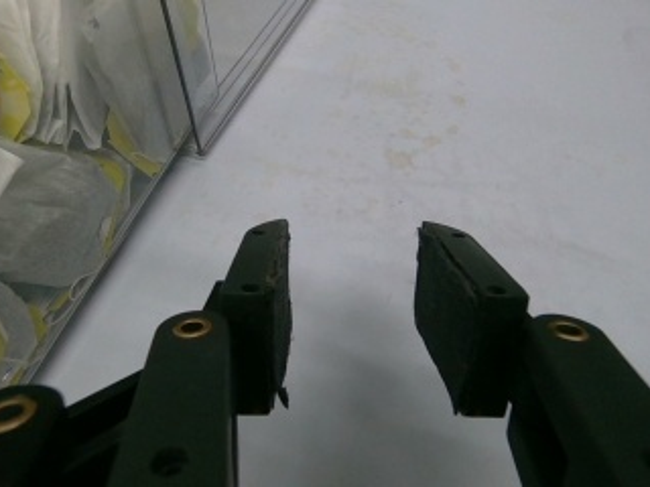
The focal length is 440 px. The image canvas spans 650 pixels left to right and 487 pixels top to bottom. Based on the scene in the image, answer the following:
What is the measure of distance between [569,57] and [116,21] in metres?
0.211

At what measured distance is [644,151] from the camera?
0.182 meters

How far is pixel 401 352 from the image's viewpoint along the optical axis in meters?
0.128

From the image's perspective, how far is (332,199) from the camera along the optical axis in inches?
6.35

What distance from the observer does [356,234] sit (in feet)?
0.501

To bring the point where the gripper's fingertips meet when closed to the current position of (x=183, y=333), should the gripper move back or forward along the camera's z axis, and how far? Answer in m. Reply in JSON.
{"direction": "back", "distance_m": 0.043}

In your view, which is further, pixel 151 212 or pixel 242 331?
pixel 151 212

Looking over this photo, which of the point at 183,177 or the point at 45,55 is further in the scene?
the point at 183,177

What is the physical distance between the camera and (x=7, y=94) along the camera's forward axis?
10.4 centimetres

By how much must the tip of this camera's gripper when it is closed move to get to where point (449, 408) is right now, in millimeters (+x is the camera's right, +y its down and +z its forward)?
(27, 38, 7)

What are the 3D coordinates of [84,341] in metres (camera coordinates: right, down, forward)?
(-0.070, 0.029, 0.127)

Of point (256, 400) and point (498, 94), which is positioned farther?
point (498, 94)

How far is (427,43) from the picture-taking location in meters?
0.227

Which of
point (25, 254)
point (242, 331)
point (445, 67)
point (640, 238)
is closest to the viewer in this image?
point (242, 331)

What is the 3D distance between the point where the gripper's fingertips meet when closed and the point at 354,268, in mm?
32

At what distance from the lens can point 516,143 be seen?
0.183 m

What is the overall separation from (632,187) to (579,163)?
2.1 cm

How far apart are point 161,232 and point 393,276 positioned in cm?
8.0

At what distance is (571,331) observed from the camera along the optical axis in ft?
0.228

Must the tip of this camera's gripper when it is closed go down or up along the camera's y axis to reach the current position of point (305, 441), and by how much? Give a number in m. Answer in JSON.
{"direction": "down", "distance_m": 0.045}

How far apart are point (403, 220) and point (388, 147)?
0.038 metres

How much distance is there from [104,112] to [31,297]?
55mm

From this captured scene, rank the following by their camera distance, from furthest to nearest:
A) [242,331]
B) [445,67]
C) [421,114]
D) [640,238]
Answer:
[445,67], [421,114], [640,238], [242,331]

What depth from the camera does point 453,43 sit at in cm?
22.8

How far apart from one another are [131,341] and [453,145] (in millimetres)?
140

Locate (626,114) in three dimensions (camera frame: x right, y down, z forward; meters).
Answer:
(0.133, -0.057, 0.196)

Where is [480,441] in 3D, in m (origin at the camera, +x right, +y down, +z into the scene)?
(0.040, 0.051, 0.114)
